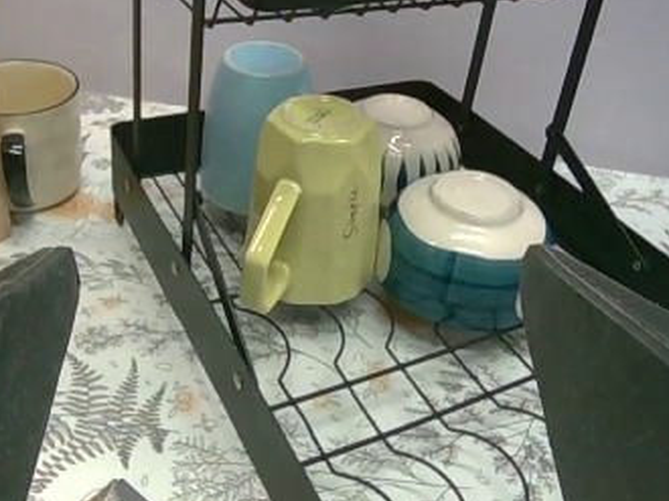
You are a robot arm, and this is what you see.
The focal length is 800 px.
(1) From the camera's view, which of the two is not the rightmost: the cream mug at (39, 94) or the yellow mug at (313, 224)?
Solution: the cream mug
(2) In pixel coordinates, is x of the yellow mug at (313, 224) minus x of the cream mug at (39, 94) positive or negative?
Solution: positive
